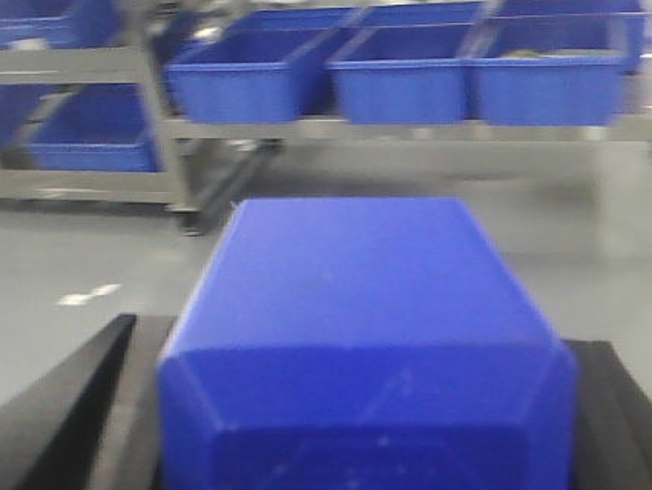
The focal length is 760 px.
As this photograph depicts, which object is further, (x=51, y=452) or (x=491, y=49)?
(x=491, y=49)

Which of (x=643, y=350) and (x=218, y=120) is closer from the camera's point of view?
(x=643, y=350)

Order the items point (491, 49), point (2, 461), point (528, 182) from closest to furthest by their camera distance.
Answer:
point (2, 461), point (491, 49), point (528, 182)

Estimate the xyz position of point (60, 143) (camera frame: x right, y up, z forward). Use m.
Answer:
(-0.830, 0.318, 2.372)

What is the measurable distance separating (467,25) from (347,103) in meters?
0.51

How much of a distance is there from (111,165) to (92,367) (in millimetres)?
2375

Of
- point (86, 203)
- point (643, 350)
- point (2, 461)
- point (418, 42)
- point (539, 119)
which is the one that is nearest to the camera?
point (2, 461)

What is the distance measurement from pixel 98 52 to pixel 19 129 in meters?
0.77

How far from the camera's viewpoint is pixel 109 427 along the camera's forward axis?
0.312 feet

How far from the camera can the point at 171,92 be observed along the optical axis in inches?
87.43

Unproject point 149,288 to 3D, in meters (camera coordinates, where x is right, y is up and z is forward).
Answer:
(-0.493, -0.119, 2.121)

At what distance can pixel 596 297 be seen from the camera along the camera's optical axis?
187.2cm

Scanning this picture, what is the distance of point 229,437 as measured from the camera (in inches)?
2.95

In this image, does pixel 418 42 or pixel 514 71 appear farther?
pixel 418 42

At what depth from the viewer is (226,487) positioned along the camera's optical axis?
0.08m

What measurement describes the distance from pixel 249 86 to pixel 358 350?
1.98 m

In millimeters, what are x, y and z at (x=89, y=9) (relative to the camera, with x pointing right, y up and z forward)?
(-706, 703, 2251)

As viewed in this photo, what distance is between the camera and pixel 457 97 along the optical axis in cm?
185.9

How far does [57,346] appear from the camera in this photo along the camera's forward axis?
1919mm

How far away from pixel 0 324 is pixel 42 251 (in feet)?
1.27

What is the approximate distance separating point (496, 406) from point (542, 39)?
2213 mm

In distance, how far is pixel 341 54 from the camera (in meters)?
1.97

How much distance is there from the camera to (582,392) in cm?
9.5
